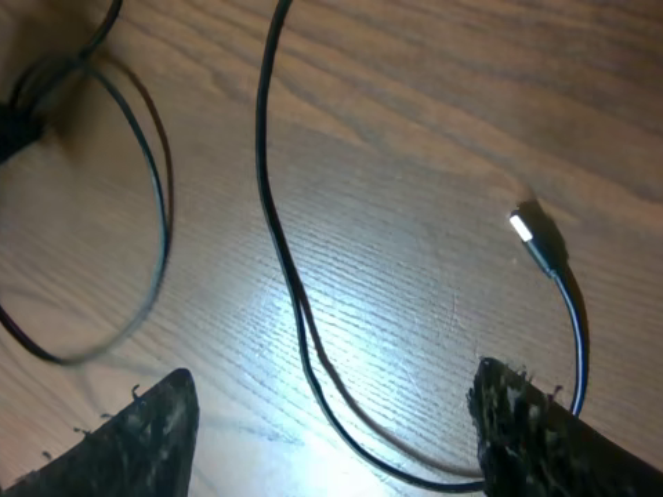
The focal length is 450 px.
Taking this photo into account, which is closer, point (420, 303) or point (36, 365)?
point (420, 303)

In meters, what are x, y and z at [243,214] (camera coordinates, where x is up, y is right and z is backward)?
(0.020, -0.052, -0.263)

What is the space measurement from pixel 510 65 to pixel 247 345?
208 millimetres

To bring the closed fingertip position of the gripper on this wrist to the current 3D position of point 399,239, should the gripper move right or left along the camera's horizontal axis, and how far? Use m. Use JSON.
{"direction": "right", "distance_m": 0.038}

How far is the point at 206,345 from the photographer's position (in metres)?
0.28

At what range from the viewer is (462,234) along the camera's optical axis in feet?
0.74

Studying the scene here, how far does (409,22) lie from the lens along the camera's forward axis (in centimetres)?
21.9

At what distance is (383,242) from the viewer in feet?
0.78

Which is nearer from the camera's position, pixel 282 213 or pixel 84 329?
pixel 282 213

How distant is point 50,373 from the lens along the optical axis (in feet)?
1.10

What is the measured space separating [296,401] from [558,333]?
149mm

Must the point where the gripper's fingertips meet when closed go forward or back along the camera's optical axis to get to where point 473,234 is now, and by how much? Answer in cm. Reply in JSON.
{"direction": "forward", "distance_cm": 12.8}

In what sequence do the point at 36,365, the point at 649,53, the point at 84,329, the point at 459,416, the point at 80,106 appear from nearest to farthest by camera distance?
1. the point at 649,53
2. the point at 459,416
3. the point at 80,106
4. the point at 84,329
5. the point at 36,365

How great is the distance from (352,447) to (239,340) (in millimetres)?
92

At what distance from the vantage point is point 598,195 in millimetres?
203

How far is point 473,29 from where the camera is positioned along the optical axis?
0.690 feet

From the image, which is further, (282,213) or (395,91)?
(282,213)

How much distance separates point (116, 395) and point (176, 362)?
6.3 centimetres

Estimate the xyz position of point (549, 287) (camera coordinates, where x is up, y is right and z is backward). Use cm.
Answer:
(-1.9, 10.4, -21.5)

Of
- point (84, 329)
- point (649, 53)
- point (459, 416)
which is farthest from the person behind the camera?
point (84, 329)

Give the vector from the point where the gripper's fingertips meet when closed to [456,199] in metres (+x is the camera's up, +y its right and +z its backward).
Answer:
(0.059, 0.064, -0.128)

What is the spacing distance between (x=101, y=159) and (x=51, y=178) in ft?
0.16

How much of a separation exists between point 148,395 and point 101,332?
0.27 metres

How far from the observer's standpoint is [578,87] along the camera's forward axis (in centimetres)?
20.0

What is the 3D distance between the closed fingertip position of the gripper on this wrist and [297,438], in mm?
196

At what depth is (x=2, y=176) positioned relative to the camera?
325 millimetres

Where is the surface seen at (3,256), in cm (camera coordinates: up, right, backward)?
(-0.6, -25.1, -33.6)
